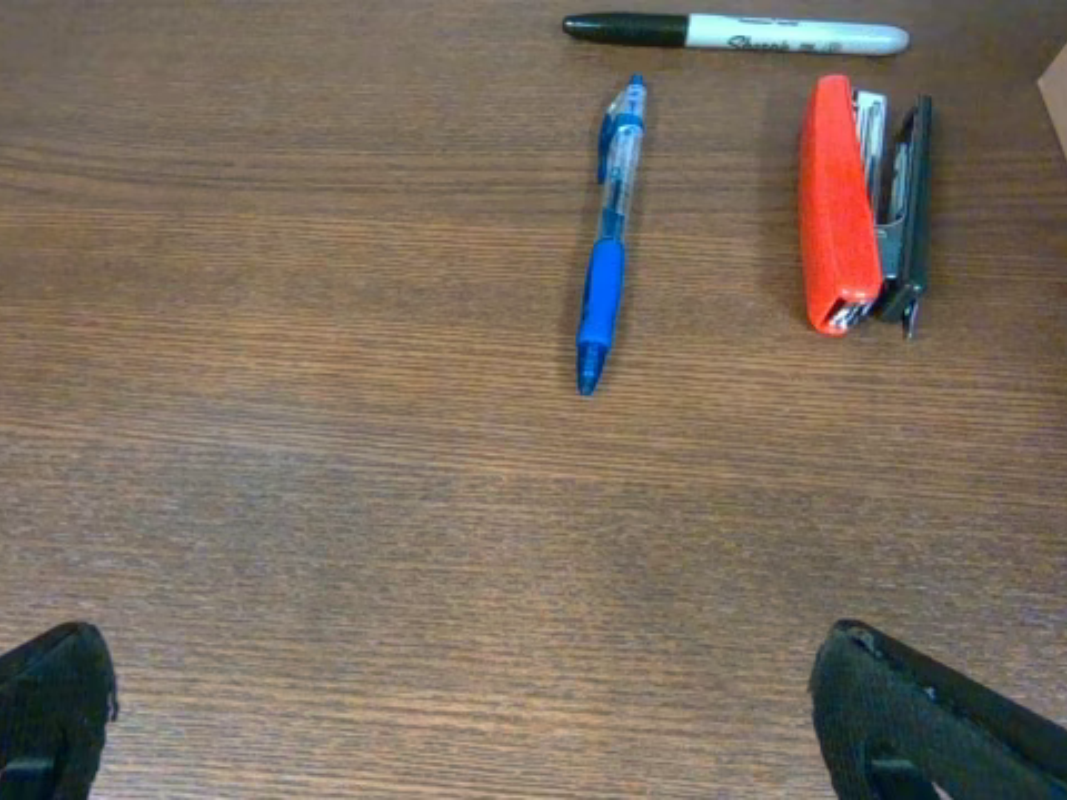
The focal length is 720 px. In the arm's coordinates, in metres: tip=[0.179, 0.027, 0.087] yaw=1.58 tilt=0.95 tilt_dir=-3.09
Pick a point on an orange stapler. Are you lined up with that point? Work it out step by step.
Orange stapler: pixel (861, 221)
Spot straight below the gripper: (488, 722)
Error right in the image ≈ 0.119 m
Error up in the image ≈ 0.143 m
Image right, in the arm's axes = (cos(yaw), sin(yaw)) = (cos(1.58), sin(1.58)) = (-0.009, 1.000)
Image up, in the arm's axes = (-sin(yaw), cos(yaw)) = (-1.000, -0.009)
Move = error right * image right + error up * image up = 0.119 * (-0.009, 1.000) + 0.143 * (-1.000, -0.009) = (-0.144, 0.118) m
Target = tip + move = (0.179, 0.027) + (-0.144, 0.118) = (0.035, 0.145) m
Distance to move = sqrt((-0.144)^2 + 0.118^2) = 0.186 m
Lined up (within 0.02 m)? 0.186 >= 0.02, so no
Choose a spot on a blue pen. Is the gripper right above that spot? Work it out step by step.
Blue pen: pixel (619, 136)
Spot straight below the gripper: (488, 722)
Error right in the image ≈ 0.049 m
Error up in the image ≈ 0.199 m
Image right, in the arm's axes = (cos(yaw), sin(yaw)) = (cos(1.58), sin(1.58)) = (-0.009, 1.000)
Image up, in the arm's axes = (-sin(yaw), cos(yaw)) = (-1.000, -0.009)
Move = error right * image right + error up * image up = 0.049 * (-0.009, 1.000) + 0.199 * (-1.000, -0.009) = (-0.199, 0.047) m
Target = tip + move = (0.179, 0.027) + (-0.199, 0.047) = (-0.020, 0.074) m
Distance to move = sqrt((-0.199)^2 + 0.047^2) = 0.204 m
Lined up (within 0.02 m)? 0.204 >= 0.02, so no
